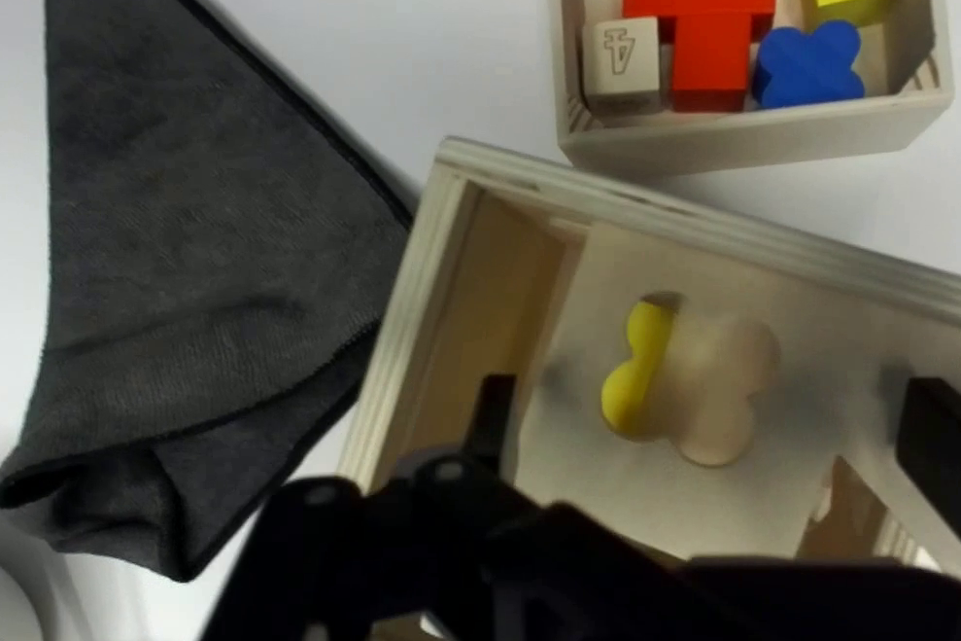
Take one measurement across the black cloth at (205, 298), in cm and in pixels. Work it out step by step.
True size ≈ 25.5 cm
Edges: (177, 579), (232, 37)
Apparent size = √((232 − 177)² + (579 − 37)²) = 545 px
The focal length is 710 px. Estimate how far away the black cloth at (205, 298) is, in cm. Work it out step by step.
Distance = focal length × true size / apparent size = 710 × 25.5 / 545 = 33.2 cm
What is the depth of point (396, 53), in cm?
33.2
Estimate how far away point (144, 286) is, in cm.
34.4
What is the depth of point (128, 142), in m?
0.343
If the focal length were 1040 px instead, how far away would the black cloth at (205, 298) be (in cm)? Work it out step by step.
Distance = focal length × true size / apparent size = 1040 × 25.5 / 545 = 48.7 cm
